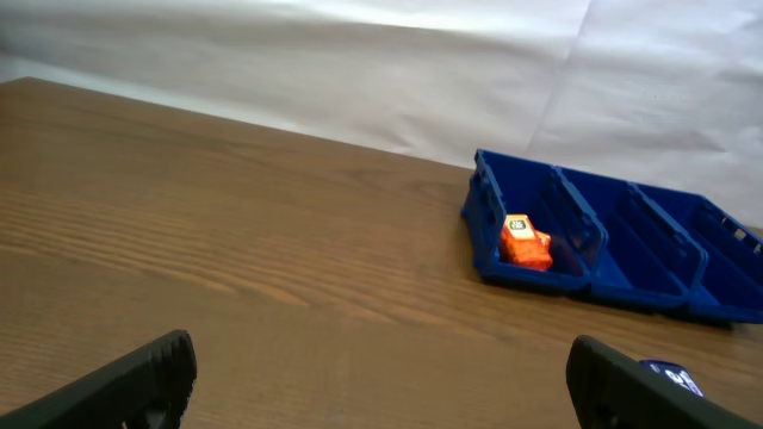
<question>From the fingertips, how far forward (along the gripper axis) is the blue three-compartment tray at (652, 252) in centimetres?</question>
<answer>30.1 centimetres</answer>
<question>Figure out whether the blue three-compartment tray lies left or right of the hand.</question>
<answer>Right</answer>
